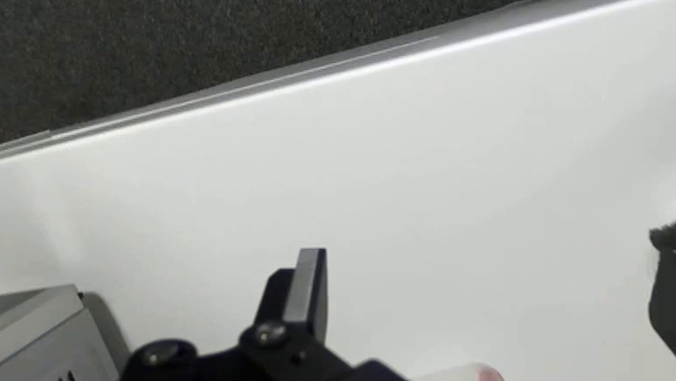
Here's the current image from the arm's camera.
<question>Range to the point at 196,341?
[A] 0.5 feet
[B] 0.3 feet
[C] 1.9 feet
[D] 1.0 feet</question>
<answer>[C] 1.9 feet</answer>
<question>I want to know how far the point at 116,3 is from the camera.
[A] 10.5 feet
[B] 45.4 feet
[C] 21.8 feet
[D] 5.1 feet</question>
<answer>[D] 5.1 feet</answer>
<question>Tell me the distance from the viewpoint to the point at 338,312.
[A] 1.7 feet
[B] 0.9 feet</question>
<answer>[A] 1.7 feet</answer>
